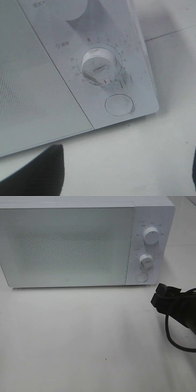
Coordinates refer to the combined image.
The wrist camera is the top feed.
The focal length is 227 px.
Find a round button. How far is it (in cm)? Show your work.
Pixel: (119, 104)
Endpoints: (104, 104), (133, 104)
Span in pixels = 133 - 104 = 29 px
Real span ≈ 3.6 cm
Distance = focal length * real span / span in pixels = 227 * 3.6 / 29 = 28.2 cm
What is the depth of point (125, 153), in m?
0.285
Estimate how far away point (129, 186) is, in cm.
25.0
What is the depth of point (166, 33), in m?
0.494
